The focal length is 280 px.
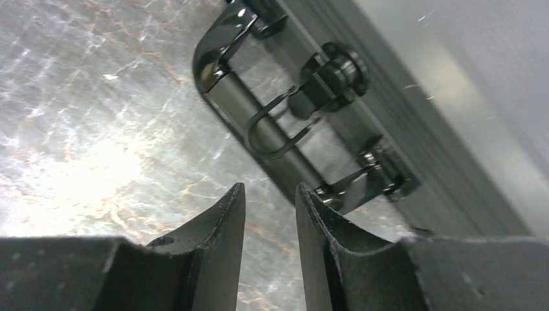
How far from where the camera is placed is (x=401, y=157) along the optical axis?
155 mm

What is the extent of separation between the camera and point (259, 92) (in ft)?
0.637

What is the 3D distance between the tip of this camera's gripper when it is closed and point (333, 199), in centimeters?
4.4

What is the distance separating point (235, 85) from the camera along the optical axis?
166 millimetres

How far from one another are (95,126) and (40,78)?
1.59 inches

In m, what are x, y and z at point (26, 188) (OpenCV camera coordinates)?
(-0.136, 0.017, 0.153)

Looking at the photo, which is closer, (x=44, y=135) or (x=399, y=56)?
(x=399, y=56)

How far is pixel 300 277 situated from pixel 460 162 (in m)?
0.119

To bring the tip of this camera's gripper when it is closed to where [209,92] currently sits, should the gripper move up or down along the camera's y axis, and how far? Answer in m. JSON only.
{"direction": "up", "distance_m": 0.055}

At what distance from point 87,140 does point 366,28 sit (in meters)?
0.161

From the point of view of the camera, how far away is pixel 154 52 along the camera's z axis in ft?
0.589

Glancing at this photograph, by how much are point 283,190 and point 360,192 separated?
0.047m

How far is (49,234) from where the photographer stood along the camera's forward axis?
15.3 cm

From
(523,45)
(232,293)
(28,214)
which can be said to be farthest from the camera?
(28,214)

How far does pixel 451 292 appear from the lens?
0.099 ft

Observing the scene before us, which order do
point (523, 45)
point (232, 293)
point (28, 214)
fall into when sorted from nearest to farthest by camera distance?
point (232, 293) < point (523, 45) < point (28, 214)

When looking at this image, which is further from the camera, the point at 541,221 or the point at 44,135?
the point at 44,135

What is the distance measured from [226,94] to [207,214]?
89mm

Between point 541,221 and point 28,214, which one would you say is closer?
point 541,221

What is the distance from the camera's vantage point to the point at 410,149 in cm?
14.7

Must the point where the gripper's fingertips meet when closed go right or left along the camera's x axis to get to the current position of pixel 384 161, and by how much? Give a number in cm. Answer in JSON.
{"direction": "right", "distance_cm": 6.4}

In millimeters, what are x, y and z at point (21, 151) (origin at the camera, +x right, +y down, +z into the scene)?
(-140, -3, 154)

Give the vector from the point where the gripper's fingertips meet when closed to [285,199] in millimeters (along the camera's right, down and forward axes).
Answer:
(10, 13, 40)

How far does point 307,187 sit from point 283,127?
0.072 m

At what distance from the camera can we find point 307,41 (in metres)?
0.154

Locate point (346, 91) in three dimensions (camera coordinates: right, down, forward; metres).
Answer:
(0.039, -0.035, 0.150)

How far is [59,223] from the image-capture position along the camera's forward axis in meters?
0.154
